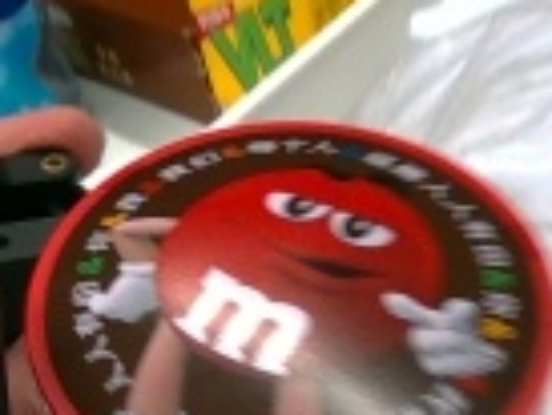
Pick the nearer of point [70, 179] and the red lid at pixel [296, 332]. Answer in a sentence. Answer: The red lid at pixel [296, 332] is in front.
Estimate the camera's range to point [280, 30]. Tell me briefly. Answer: 32.5 cm, roughly.
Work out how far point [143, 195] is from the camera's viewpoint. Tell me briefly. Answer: About 13.1 cm.
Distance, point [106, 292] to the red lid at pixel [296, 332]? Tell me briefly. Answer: Estimated: 2.7 cm.
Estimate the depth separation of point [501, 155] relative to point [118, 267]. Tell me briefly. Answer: 18.0 cm more distance.
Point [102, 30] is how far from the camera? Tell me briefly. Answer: Depth: 41.4 cm.
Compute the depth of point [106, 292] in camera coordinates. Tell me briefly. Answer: Depth: 11.8 cm.
